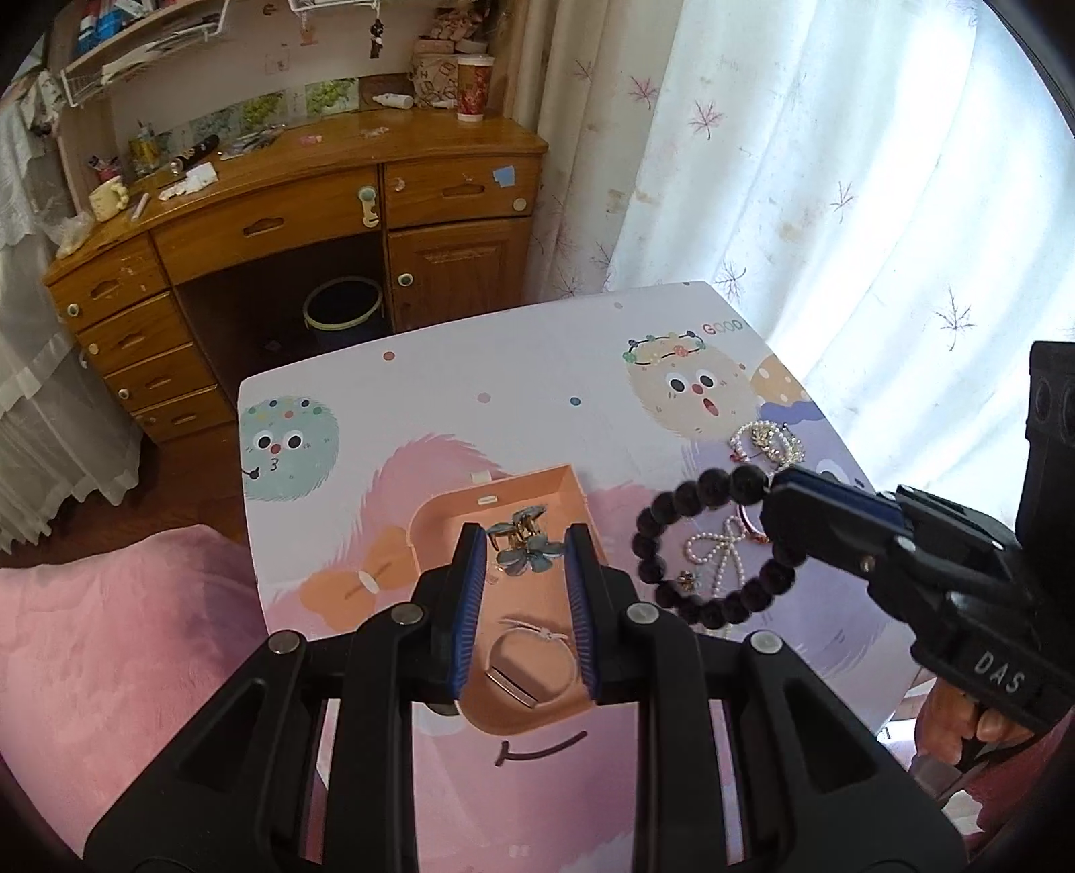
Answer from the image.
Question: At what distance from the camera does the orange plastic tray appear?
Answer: 11.5 inches.

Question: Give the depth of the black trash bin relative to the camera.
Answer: 41.7 inches.

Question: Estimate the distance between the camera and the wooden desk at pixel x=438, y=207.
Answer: 29.9 inches.

